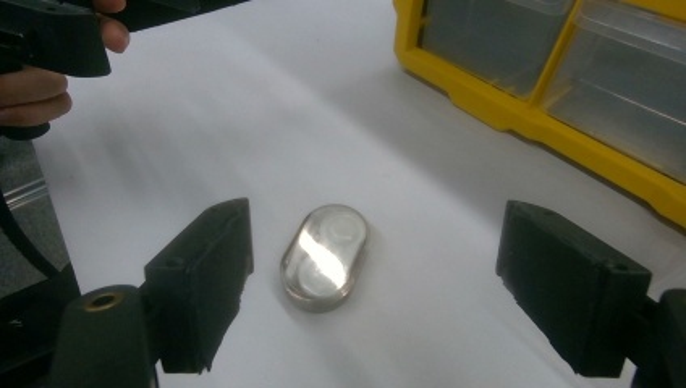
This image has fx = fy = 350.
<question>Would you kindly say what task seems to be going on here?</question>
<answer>The gripper seems to be approaching a small shiny oval object, perhaps to pick it up.</answer>
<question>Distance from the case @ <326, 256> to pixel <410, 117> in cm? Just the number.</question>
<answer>16.0</answer>
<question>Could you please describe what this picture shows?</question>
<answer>Two dark gripper fingers are open on either side of a shiny silver oval object on a white surface, with a yellow-framed unit with clear compartments at the upper right and a hand holding a black device at the upper left.</answer>
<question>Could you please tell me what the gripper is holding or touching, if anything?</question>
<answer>Nothing at the moment.</answer>
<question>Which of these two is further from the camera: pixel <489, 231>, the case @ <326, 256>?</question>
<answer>pixel <489, 231></answer>
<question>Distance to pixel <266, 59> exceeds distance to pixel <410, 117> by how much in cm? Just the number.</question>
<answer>6.0</answer>
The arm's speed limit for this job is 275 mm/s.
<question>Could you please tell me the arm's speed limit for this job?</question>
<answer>275 mm/s</answer>
